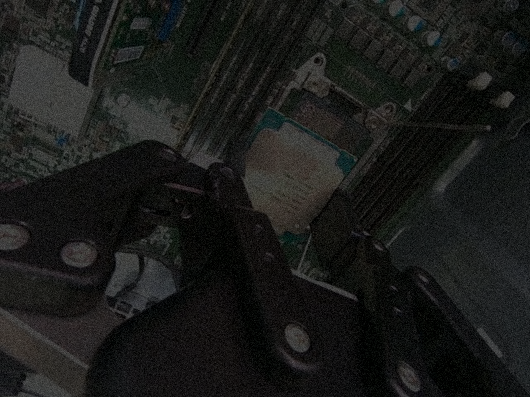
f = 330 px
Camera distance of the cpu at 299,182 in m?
0.143
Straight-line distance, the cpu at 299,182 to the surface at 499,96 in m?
0.147
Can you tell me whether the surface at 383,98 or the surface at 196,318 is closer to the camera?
surface at 196,318
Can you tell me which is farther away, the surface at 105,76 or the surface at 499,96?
surface at 499,96
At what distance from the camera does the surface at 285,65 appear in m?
0.200
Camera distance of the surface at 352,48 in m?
0.197
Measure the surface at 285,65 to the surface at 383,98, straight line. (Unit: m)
0.068
